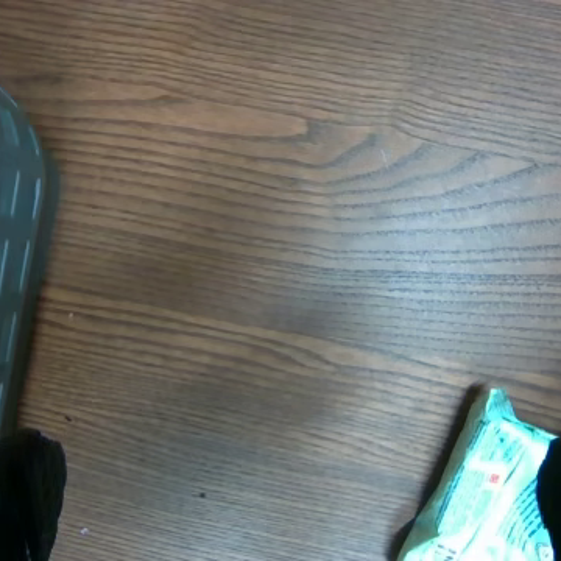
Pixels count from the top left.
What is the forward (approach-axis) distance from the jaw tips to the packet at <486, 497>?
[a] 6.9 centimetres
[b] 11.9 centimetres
[b]
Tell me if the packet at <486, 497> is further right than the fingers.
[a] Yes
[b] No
[a]
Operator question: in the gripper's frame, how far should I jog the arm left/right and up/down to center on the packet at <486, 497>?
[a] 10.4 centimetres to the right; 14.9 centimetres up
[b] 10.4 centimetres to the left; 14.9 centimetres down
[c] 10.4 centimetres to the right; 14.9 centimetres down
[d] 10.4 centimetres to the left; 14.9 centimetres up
[c]
